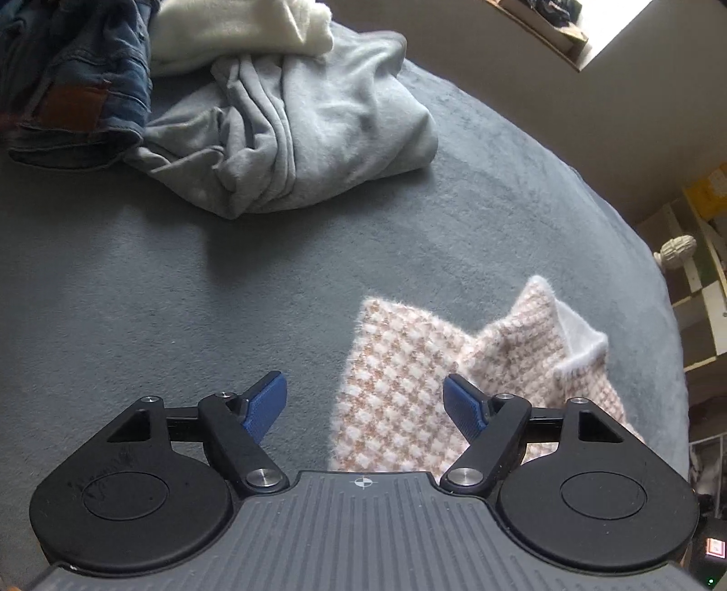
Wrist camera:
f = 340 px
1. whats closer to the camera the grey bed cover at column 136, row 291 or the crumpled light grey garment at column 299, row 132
the grey bed cover
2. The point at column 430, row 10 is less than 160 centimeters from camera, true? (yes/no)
yes
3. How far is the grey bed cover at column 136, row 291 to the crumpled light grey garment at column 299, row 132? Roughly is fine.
about 16 centimeters
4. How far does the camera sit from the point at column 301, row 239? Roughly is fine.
about 25 centimeters
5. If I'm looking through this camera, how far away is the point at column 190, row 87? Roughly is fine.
about 27 centimeters
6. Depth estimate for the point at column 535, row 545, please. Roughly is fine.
about 4 centimeters
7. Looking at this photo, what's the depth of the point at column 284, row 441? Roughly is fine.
about 19 centimeters
